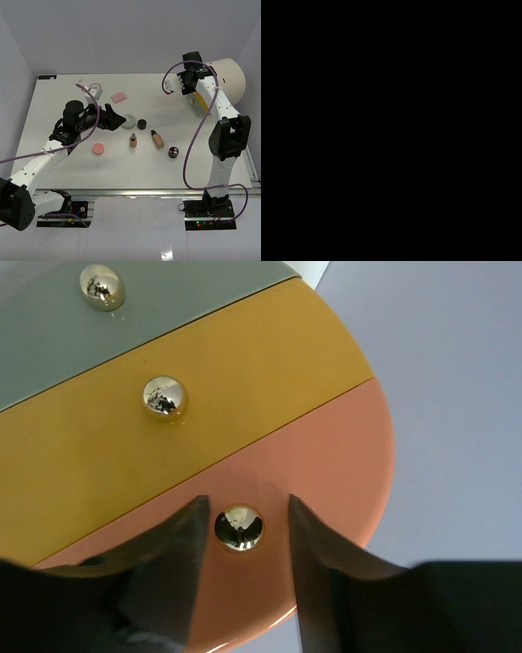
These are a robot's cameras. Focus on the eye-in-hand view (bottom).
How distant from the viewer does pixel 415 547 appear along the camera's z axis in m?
0.406

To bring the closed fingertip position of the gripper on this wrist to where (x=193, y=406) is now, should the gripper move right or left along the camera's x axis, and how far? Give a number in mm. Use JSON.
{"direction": "left", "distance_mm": 28}

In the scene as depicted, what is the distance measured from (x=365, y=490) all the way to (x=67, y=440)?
147mm

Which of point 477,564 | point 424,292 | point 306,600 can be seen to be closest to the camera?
point 477,564

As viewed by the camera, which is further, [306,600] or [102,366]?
[102,366]

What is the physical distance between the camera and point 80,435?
0.508 feet

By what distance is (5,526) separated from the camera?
0.468 ft

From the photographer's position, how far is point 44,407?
158 mm

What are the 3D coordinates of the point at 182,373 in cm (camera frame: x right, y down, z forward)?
(-4.1, -4.6, 16.6)

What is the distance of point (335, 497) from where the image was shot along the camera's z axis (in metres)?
0.154

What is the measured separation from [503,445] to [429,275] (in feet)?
0.532

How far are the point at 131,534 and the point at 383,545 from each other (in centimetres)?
39.5

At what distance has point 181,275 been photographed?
0.184 metres

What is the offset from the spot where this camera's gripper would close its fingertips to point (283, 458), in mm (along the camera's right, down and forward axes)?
(17, -18, 8)

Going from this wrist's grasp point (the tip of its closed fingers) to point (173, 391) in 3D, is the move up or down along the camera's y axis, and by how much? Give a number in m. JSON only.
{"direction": "up", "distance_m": 0.050}

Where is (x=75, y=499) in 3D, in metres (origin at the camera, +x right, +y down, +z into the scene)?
(-0.086, 0.017, 0.147)

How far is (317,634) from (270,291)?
0.177 metres

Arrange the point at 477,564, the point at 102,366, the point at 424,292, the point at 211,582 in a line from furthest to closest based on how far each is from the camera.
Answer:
the point at 424,292 → the point at 102,366 → the point at 211,582 → the point at 477,564

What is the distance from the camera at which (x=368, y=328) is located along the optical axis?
344mm

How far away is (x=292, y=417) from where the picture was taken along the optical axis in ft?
0.535

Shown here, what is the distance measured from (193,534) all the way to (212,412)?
6.7 cm

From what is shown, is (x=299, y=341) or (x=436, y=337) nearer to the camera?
(x=299, y=341)

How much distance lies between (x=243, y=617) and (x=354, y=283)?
341 millimetres

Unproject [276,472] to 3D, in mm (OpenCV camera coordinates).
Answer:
(7, 5, 155)

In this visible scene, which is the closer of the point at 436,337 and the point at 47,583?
the point at 47,583

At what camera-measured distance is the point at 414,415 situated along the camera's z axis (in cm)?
33.9

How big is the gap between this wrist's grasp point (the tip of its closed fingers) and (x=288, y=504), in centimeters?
1.9
